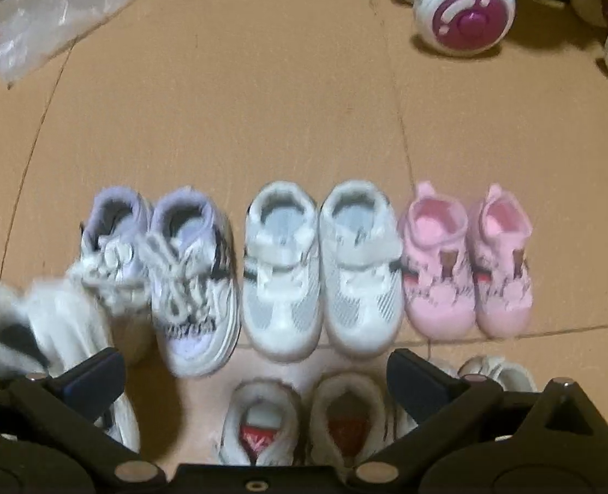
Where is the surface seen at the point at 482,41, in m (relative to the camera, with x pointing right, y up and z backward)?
(0.222, 0.246, -0.412)

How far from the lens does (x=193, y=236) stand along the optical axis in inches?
13.18

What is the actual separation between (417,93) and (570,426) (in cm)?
45.6

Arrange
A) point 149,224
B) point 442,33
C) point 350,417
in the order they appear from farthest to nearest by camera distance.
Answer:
point 442,33 > point 149,224 > point 350,417

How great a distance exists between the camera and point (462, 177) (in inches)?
16.37

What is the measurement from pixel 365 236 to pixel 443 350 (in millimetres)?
124

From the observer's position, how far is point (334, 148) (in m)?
0.431

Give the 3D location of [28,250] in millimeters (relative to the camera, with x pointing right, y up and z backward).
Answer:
(-325, -2, -402)

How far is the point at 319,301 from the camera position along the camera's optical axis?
33.2 centimetres

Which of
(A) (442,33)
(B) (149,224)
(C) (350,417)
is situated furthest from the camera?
(A) (442,33)

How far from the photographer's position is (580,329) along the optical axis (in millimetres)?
355

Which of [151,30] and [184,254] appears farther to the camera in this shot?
[151,30]

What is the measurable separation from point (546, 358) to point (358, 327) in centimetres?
21.1

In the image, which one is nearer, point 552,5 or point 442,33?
point 442,33

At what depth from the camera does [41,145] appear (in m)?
0.456

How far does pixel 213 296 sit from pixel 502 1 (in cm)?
44.2

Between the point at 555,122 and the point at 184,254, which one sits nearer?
the point at 184,254

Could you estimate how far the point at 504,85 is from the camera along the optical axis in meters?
0.462

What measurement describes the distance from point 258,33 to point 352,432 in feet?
1.625

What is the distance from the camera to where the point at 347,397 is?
12.10 inches

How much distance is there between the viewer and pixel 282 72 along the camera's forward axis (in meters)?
0.474

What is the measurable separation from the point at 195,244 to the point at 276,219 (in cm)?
7.3

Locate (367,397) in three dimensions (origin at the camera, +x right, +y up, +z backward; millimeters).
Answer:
(52, -117, -302)
